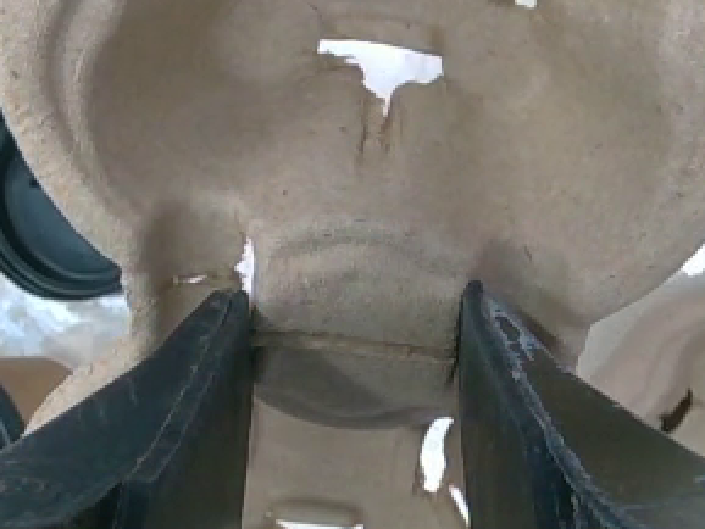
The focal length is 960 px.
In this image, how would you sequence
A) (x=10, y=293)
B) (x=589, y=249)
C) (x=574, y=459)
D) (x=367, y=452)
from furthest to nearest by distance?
1. (x=10, y=293)
2. (x=367, y=452)
3. (x=589, y=249)
4. (x=574, y=459)

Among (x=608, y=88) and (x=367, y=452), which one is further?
(x=367, y=452)

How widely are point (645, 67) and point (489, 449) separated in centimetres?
5.5

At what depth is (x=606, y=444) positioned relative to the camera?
0.286ft

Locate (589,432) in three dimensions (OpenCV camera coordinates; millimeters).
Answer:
(22, 15, 90)

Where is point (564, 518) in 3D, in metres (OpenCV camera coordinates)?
(0.016, 0.019, 0.072)

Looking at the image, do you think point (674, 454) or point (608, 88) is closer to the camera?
point (674, 454)

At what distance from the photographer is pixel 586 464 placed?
8.2 cm

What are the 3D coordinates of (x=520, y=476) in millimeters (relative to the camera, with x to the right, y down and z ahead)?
(15, 19, 89)

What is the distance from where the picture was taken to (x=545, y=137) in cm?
14.6

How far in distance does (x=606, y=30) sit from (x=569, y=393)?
5.7 cm

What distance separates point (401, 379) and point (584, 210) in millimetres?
36

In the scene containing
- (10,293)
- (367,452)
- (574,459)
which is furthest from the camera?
(10,293)

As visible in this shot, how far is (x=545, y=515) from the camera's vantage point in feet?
0.254

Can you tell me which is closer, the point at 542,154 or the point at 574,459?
the point at 574,459

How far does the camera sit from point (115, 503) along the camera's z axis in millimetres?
71

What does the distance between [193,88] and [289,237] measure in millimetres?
28

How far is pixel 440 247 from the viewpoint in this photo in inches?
5.38

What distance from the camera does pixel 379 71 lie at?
0.156 meters

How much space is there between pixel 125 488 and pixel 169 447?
11 mm

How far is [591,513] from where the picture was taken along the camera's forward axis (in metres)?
0.067

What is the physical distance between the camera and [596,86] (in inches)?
5.43
